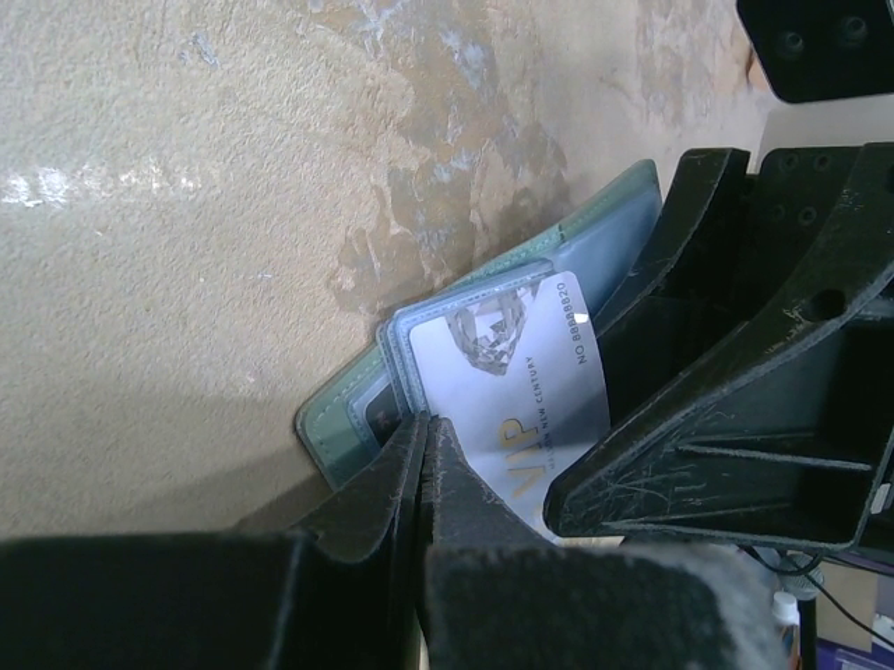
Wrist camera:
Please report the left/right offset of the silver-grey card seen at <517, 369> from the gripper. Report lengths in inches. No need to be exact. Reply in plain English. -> For the fingers to line up with the silver-grey card seen at <517, 369>, the hand should shift 1 in right.
